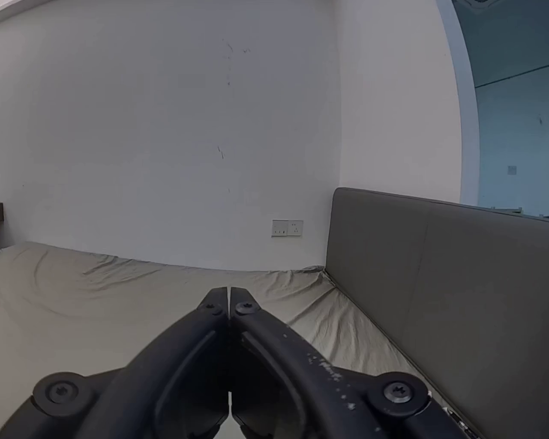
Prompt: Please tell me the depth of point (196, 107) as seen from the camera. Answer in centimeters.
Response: 116.0 cm

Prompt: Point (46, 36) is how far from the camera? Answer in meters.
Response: 0.800 m

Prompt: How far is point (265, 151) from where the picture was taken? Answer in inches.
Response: 50.2 in

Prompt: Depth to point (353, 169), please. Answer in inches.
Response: 48.5 in

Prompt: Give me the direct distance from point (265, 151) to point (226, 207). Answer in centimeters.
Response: 37.3 cm

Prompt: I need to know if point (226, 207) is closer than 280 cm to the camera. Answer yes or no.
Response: yes

